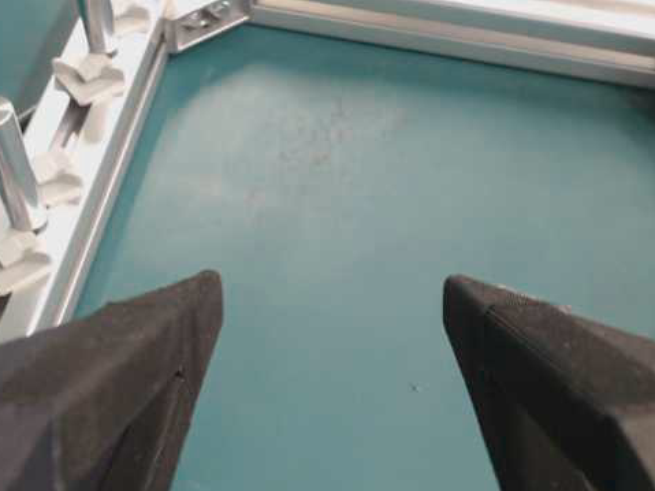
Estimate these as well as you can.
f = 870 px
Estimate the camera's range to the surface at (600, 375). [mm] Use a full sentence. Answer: Looking through the camera, the surface at (600, 375) is about 103 millimeters away.
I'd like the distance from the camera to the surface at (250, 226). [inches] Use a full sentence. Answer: The distance from the camera to the surface at (250, 226) is 12.5 inches.
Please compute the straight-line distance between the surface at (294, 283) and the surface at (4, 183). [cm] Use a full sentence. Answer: From the surface at (294, 283) to the surface at (4, 183) it is 10.4 centimeters.
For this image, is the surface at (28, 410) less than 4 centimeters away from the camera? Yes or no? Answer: No.
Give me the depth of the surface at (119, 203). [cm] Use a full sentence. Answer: Relative to the camera, the surface at (119, 203) sits at a depth of 31.7 centimeters.
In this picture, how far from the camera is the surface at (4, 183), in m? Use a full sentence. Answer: The surface at (4, 183) has a depth from the camera of 0.251 meters.
